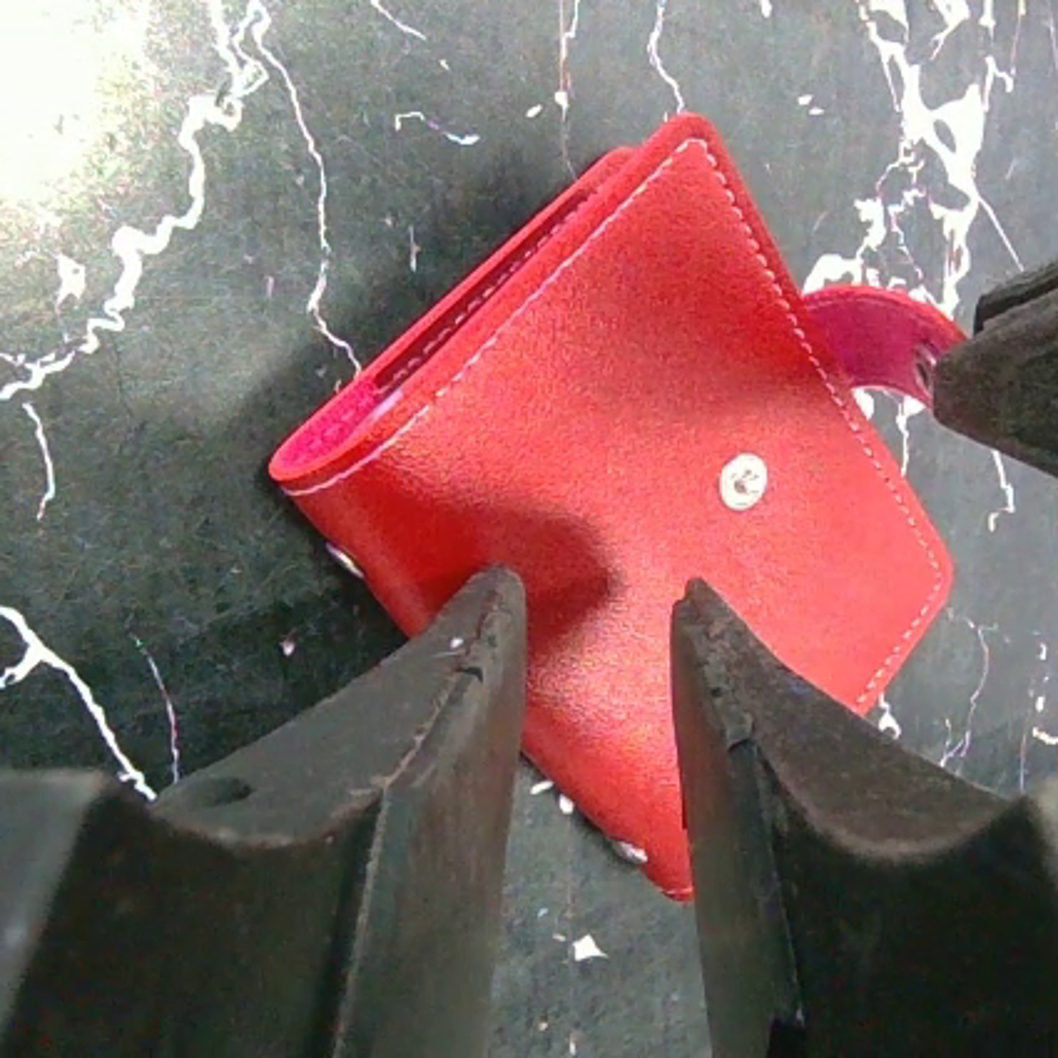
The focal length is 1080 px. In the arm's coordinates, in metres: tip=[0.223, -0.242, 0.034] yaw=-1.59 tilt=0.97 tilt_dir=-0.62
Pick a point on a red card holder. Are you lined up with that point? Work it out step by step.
Red card holder: pixel (601, 434)
Going straight down, the gripper lands at: (560, 589)
Gap right in the image ≈ 0.005 m
Gap up in the image ≈ 0.022 m
Image right, in the arm's axes = (cos(yaw), sin(yaw)) = (cos(-1.59), sin(-1.59)) = (-0.019, -1.000)
Image up, in the arm's axes = (-sin(yaw), cos(yaw)) = (1.000, -0.019)
Move = gap right × image right + gap up × image up = 0.005 × (-0.019, -1.000) + 0.022 × (1.000, -0.019) = (0.022, -0.005) m
Goal = tip + move = (0.223, -0.242) + (0.022, -0.005) = (0.245, -0.247) m
Length of the move = √(0.022² + (-0.005)²) = 0.023 m
Lined up (within 0.02 m)? 0.023 ≥ 0.02, so no
